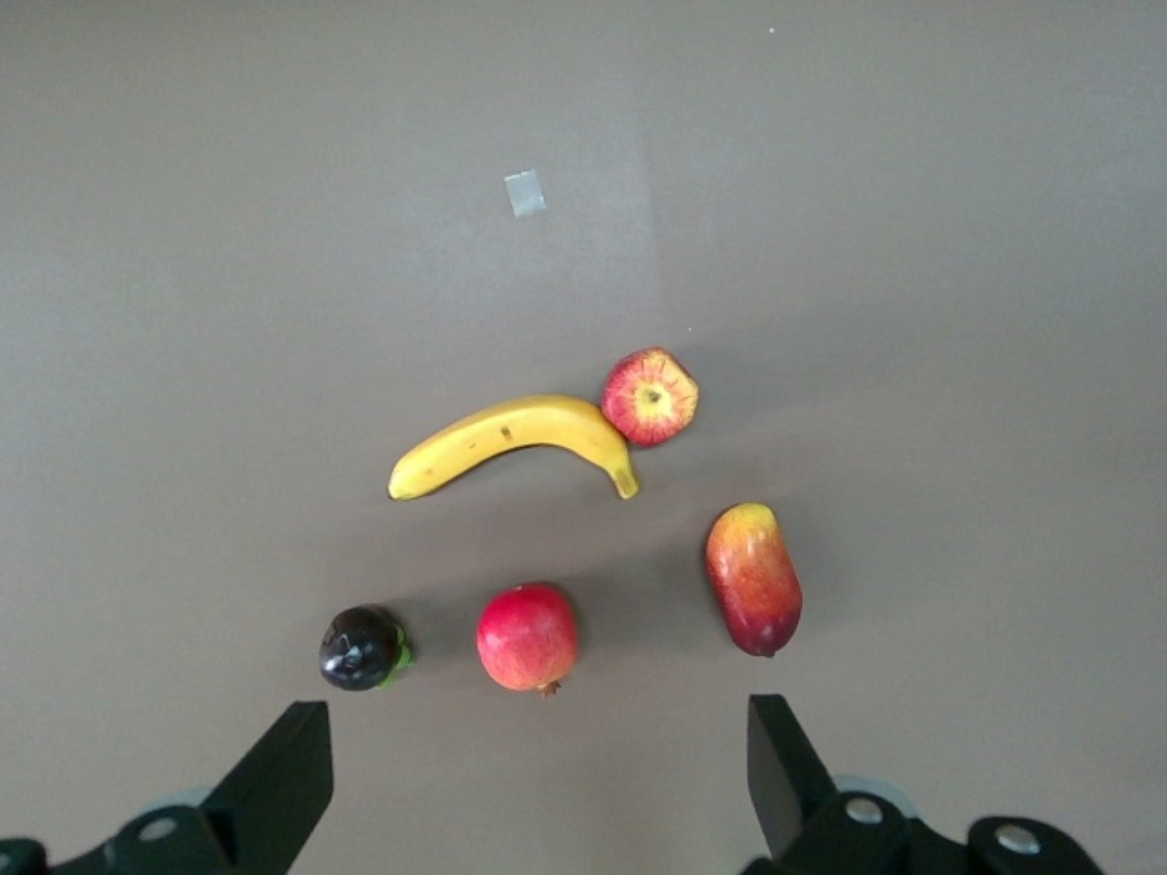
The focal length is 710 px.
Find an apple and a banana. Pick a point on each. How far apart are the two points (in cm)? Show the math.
Apple: pixel (650, 392), depth ≈ 49.4 cm
Banana: pixel (533, 420), depth ≈ 51.8 cm
Difference across the image ≈ 8.5 cm
Depth difference = 51.8 - 49.4 = 2.4 cm
Distance = √(difference across the image² + depth difference²) = √(8.5² + 2.4²) = 8.8 cm
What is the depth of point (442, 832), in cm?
61.5
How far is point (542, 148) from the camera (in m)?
0.524
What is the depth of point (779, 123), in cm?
52.6
